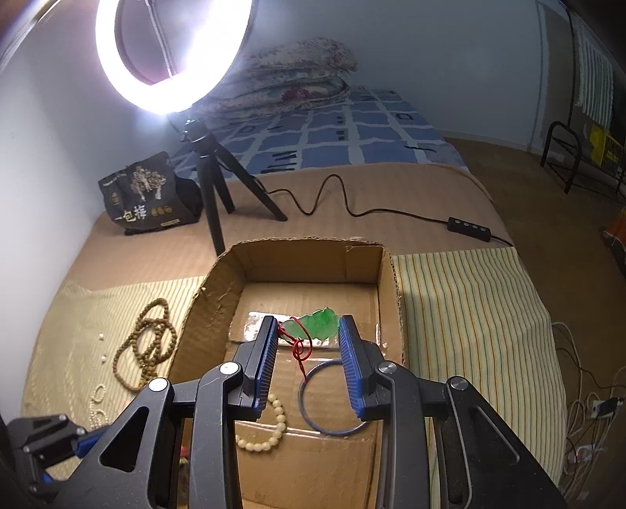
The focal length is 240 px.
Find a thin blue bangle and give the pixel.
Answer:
(332, 399)

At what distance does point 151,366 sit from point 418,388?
290mm

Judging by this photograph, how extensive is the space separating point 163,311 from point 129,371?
0.330 feet

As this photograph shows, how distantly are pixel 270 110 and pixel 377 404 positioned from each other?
107.7cm

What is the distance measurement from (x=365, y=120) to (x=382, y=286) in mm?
689

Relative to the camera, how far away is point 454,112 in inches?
43.80

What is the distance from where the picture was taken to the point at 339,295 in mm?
251

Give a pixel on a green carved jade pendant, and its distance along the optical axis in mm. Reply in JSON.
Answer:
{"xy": [319, 322], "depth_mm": 120}

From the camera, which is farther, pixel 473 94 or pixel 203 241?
pixel 473 94

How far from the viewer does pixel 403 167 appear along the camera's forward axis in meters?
0.418

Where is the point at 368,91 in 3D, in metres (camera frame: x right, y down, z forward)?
(0.330, -0.917, 1.049)

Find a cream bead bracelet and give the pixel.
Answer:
(270, 427)

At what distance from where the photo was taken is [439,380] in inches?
6.87

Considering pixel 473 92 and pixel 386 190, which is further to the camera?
pixel 473 92

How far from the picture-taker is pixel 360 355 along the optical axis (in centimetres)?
8.5

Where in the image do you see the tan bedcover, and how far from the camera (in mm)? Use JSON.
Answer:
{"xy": [352, 203], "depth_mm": 365}

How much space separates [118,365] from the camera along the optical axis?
9.07 inches

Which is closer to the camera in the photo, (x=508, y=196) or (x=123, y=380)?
(x=123, y=380)

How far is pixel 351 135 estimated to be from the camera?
59.7 centimetres

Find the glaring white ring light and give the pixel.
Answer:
[171,54]

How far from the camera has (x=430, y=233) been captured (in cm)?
29.7

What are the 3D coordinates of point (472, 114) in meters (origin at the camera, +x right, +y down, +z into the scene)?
(1.071, -0.950, 1.080)
